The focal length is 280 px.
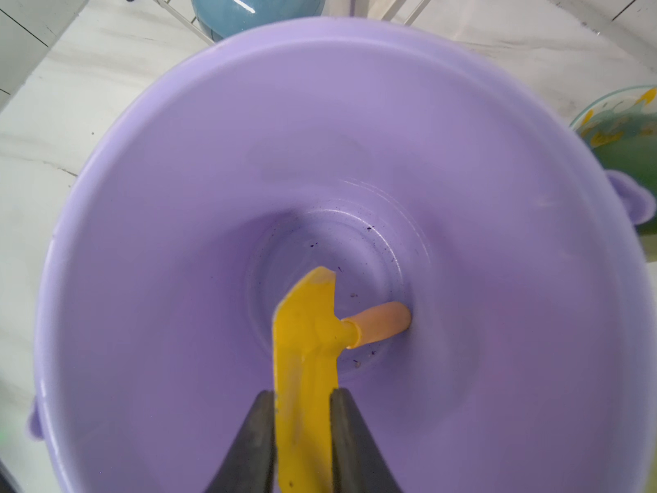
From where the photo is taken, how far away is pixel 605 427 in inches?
3.63

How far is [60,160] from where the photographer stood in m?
0.282

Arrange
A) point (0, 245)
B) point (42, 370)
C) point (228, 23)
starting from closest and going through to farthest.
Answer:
point (42, 370)
point (228, 23)
point (0, 245)

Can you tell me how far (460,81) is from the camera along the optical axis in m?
0.101

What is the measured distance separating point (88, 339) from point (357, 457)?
0.388 ft

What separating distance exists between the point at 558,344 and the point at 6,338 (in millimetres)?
464

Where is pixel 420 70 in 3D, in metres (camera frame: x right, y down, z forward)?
(0.033, -0.059, 0.104)

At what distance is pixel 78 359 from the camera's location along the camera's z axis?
0.342 feet

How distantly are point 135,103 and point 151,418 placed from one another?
13.3 centimetres

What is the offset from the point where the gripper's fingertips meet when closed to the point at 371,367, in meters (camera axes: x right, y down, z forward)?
(0.044, 0.045, 0.144)

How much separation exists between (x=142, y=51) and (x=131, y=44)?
0.63 inches

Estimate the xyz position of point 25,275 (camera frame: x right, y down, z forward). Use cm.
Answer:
(-33.2, 2.9, 27.1)

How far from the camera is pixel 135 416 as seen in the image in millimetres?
121

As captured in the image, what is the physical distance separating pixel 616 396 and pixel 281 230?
22.0cm

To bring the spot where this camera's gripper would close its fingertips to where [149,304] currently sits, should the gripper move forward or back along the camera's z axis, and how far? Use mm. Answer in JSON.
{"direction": "forward", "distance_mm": 46}

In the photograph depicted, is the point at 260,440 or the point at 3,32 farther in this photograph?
the point at 3,32

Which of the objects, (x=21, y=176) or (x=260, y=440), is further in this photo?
(x=21, y=176)

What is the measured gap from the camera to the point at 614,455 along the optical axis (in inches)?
3.49

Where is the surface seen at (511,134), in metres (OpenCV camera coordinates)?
(0.063, -0.036, 0.103)

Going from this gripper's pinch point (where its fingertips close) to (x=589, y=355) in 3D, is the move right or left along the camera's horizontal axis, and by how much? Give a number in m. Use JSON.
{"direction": "right", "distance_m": 0.094}

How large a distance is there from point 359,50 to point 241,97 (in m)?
0.050

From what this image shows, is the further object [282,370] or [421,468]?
[421,468]

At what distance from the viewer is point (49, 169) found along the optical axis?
0.923 feet

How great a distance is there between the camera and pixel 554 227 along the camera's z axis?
0.345 ft

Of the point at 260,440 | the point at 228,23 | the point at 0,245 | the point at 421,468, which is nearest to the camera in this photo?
the point at 260,440

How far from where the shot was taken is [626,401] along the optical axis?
3.52 inches

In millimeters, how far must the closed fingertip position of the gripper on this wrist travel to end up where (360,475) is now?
37
